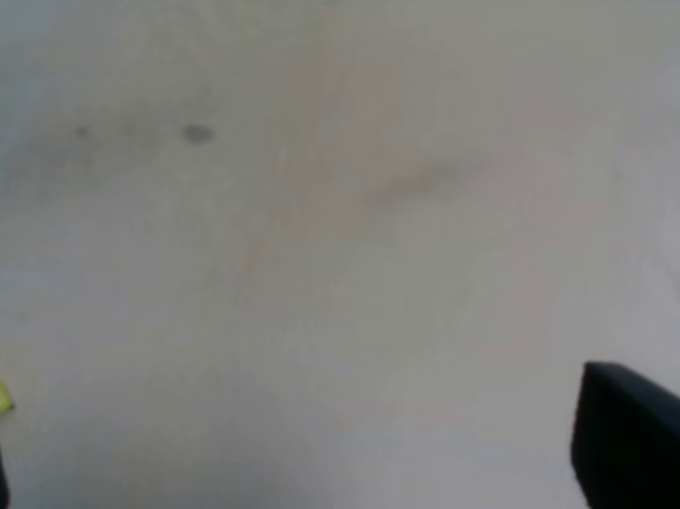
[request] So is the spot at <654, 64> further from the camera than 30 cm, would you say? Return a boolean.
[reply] true
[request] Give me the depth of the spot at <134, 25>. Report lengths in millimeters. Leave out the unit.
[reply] 610
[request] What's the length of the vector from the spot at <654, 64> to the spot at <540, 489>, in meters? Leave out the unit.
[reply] 0.361
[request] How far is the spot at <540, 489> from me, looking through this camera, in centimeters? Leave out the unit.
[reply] 35.5
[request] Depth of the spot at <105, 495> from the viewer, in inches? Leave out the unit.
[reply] 14.4
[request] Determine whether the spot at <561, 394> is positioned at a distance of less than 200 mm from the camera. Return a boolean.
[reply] false
